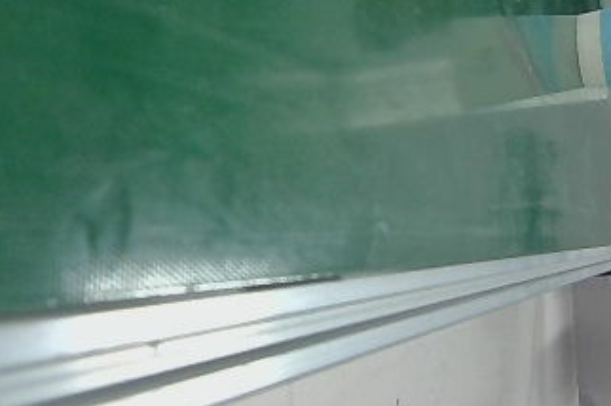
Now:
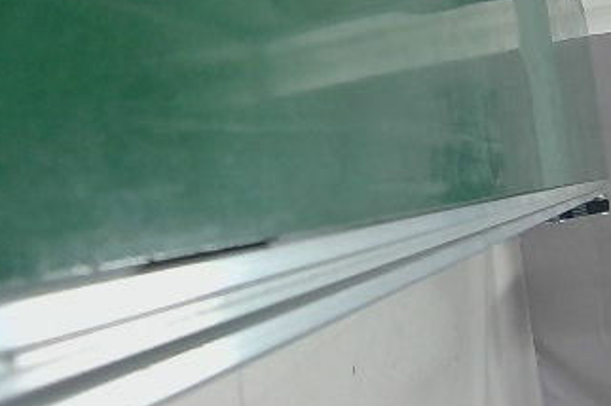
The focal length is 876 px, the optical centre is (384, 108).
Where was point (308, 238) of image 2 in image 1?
[377, 271]
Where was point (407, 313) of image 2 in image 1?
[453, 352]
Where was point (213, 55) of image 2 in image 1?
[317, 119]
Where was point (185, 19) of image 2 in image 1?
[299, 90]
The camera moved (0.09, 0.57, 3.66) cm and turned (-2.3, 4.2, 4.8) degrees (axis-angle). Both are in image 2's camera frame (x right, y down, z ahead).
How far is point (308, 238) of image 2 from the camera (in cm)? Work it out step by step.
Same point in image 1: (377, 271)
Lens distortion: small
Without the rotation = (377, 271) rotated by (2.3, -4.2, -4.8) degrees = (325, 238)
Disparity in x = 325 - 308 = 17 px
Pixels from centre = 325 - 384 = -59 px
Depth = (focal length · move right - pixels from centre · move ahead) / disparity = (876 · 0.09 - (-59) · 3.66) / 17 = (78.84 - (-215.94)) / 17 = 294.78 / 17 = 17.3 cm
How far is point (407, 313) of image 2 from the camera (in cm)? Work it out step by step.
Same point in image 1: (453, 352)
Lens distortion: small
Without the rotation = (453, 352) rotated by (2.3, -4.2, -4.8) degrees = (407, 310)
Disparity in y = 310 - 313 = -3 px, too small to triangulate
Estimated depth ≈ 90.7 cm
